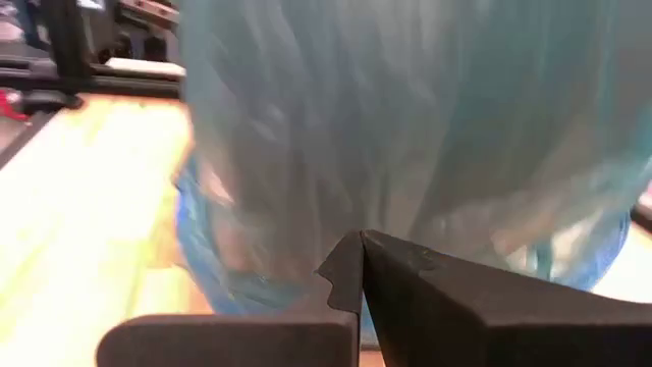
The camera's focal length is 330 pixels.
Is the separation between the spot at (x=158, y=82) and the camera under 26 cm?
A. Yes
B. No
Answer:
B
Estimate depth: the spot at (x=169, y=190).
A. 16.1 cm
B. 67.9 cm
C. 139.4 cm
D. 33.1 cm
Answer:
D
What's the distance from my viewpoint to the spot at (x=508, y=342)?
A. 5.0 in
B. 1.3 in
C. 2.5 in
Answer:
B
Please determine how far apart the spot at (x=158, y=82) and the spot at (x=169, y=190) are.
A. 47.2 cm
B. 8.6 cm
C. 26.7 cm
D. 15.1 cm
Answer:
C
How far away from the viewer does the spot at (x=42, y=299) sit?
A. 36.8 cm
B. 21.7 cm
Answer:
B
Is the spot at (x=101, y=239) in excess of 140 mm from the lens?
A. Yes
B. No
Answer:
A
